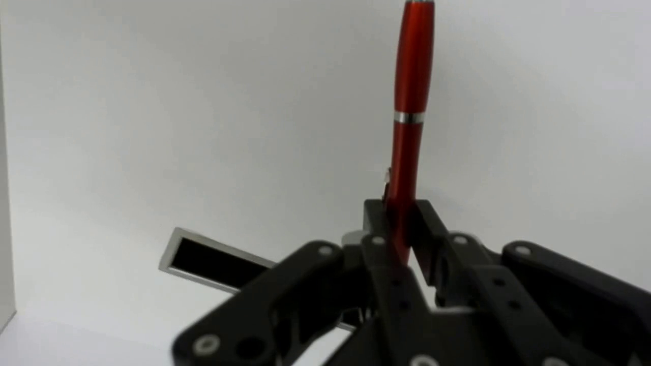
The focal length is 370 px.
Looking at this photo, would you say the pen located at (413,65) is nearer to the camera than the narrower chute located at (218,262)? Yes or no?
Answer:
yes
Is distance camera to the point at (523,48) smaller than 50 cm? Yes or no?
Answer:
yes
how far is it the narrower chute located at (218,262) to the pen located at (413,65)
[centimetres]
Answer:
27.9
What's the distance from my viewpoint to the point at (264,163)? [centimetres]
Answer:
27.1
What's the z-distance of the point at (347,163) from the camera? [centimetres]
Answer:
26.6
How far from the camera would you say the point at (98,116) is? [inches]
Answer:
9.8
